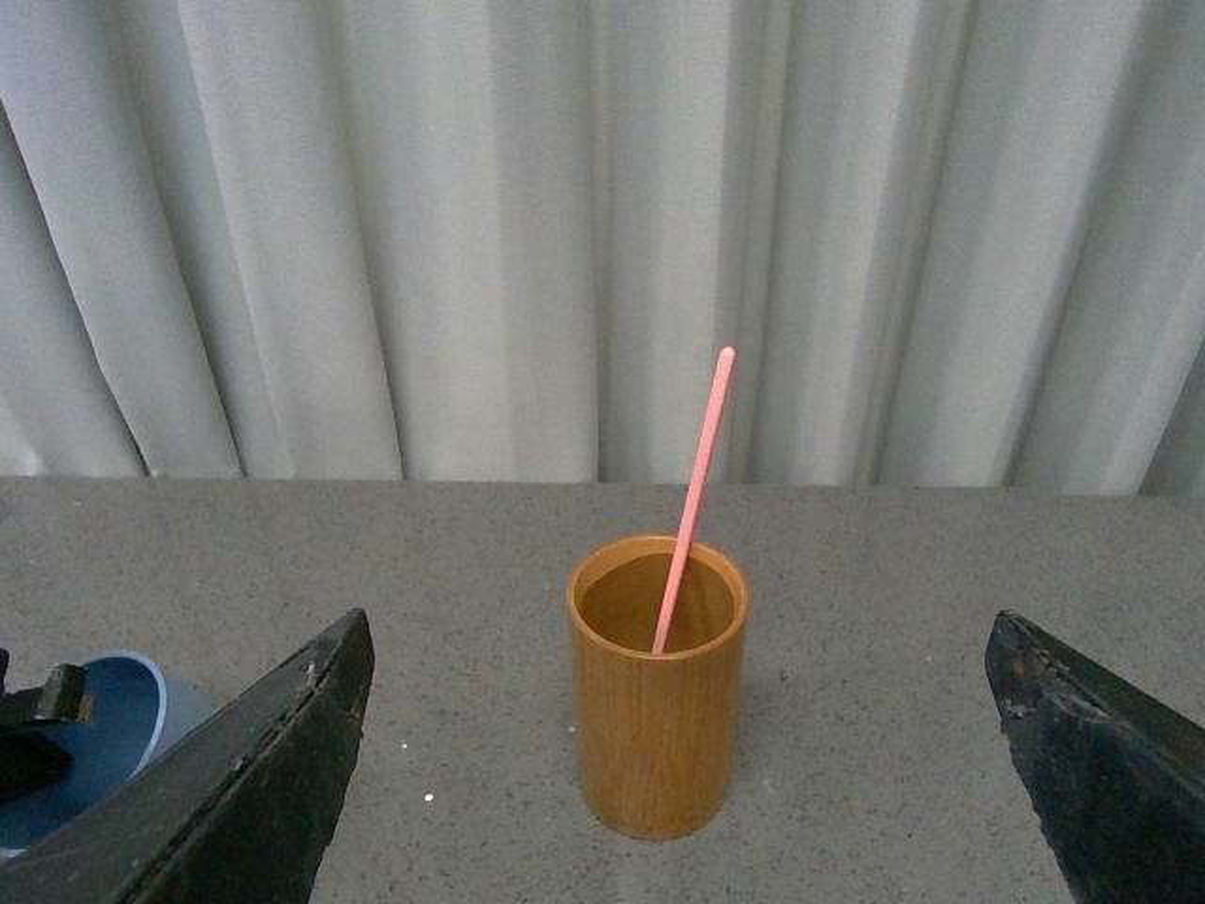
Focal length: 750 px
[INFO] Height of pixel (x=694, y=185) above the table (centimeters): 25
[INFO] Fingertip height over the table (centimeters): 28
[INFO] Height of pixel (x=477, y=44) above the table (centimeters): 34
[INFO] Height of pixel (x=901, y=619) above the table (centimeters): 0
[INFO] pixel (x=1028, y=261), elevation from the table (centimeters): 19
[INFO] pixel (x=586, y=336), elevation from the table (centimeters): 13
